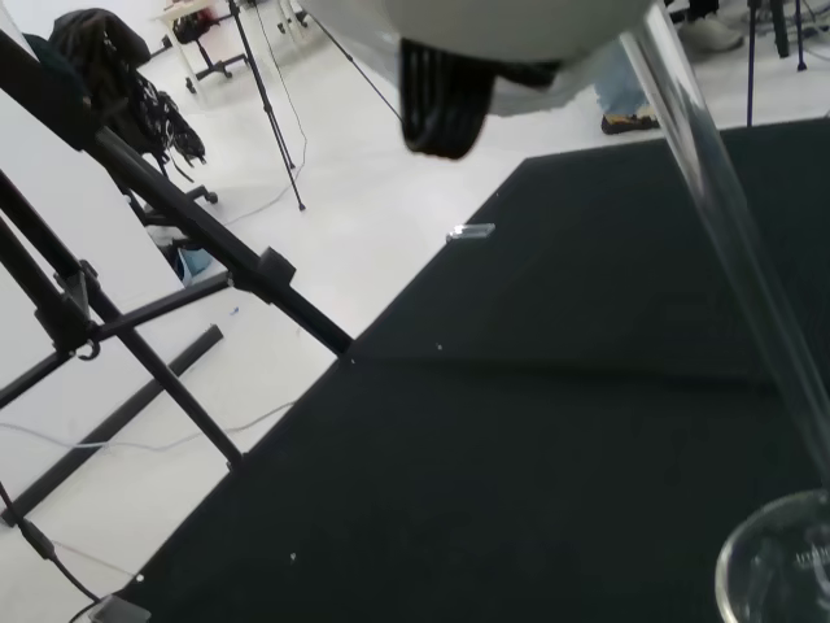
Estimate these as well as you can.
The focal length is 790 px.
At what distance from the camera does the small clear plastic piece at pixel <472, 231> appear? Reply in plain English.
Close to 73.3 cm.
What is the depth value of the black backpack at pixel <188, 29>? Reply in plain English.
Looks like 687.5 cm.
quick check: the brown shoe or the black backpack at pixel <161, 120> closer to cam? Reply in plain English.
It's the brown shoe.
